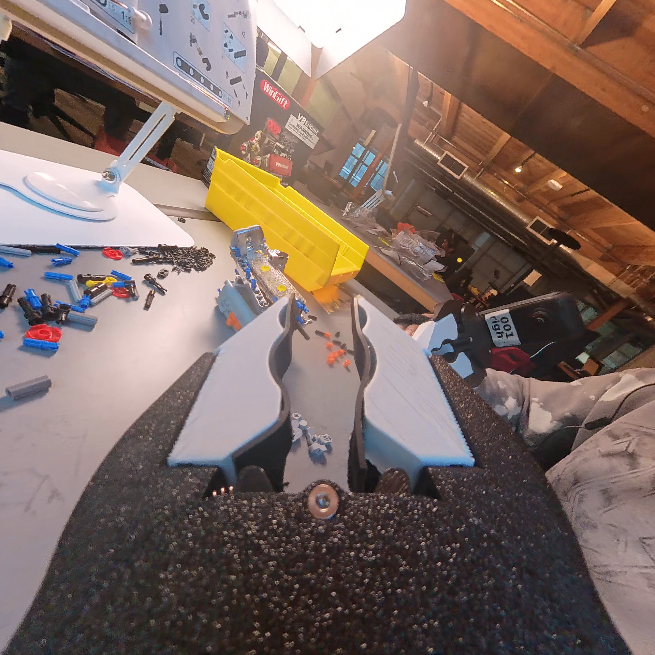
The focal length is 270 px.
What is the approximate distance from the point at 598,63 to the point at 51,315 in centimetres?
464.1

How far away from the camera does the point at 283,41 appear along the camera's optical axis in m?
0.546

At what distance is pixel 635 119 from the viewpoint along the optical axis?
108.94 inches

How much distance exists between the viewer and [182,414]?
0.073 metres

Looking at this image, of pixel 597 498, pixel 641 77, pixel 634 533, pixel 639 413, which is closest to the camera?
pixel 634 533

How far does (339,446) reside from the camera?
0.833 feet

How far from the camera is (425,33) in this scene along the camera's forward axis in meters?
3.141

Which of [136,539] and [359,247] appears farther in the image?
[359,247]

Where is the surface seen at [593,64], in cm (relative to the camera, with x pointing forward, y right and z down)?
(275.6, 266.7, -263.6)

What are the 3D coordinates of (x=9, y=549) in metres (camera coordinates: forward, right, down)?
(0.109, -0.126, 0.088)

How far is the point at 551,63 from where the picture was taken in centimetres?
285.2

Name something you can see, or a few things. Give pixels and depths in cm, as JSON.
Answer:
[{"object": "grey table", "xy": [106, 372], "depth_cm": 18.3}]

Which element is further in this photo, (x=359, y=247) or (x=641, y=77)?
(x=641, y=77)

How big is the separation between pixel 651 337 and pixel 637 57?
4.440 metres

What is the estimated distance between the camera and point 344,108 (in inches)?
189.60

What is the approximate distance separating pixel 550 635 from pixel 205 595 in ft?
0.162

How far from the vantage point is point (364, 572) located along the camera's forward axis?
0.043 m

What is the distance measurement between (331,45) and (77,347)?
2.398ft
